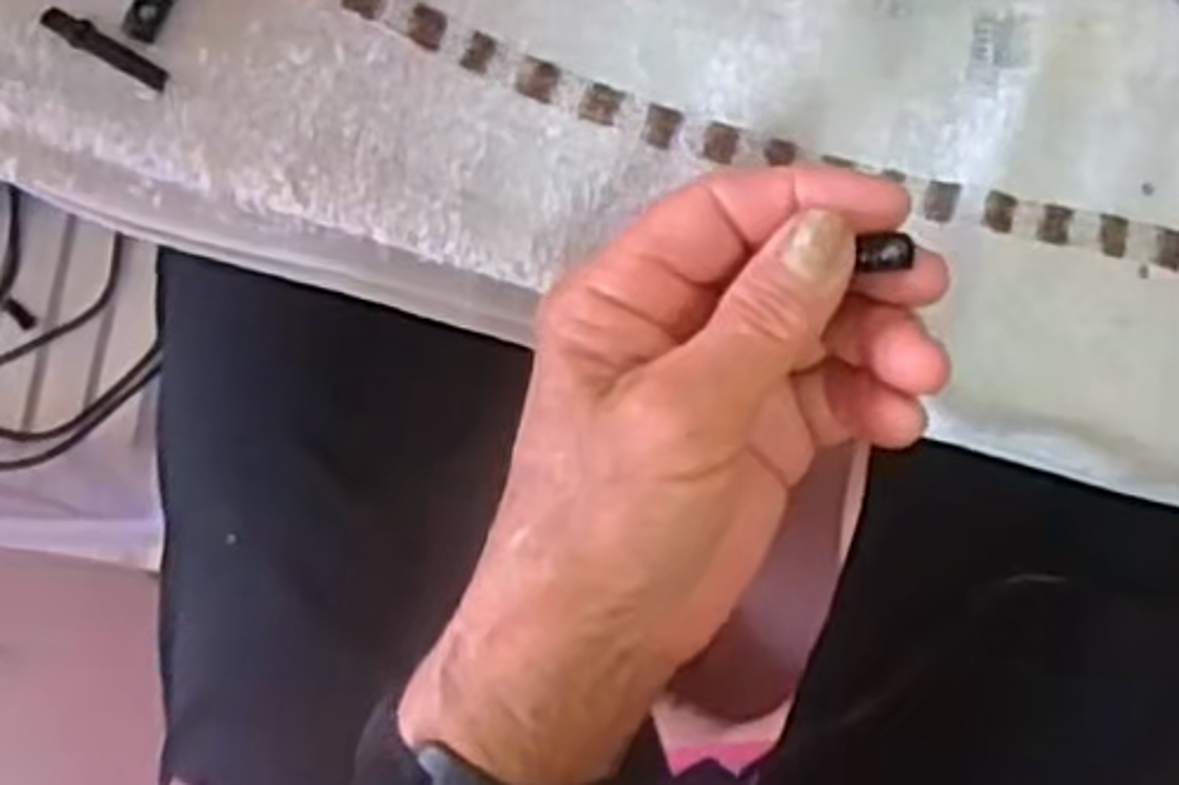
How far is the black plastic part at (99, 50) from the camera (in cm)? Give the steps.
Edge pixels: (41, 13), (168, 80)
Physical size ≈ 3.8 cm
Size in pixels = √((168 − 41)² + (80 − 13)²) = 144 px
Focal length ≈ 1420 px
Distance = focal length × physical size / size in pixels = 1420 × 3.8 / 144 = 37.5 cm
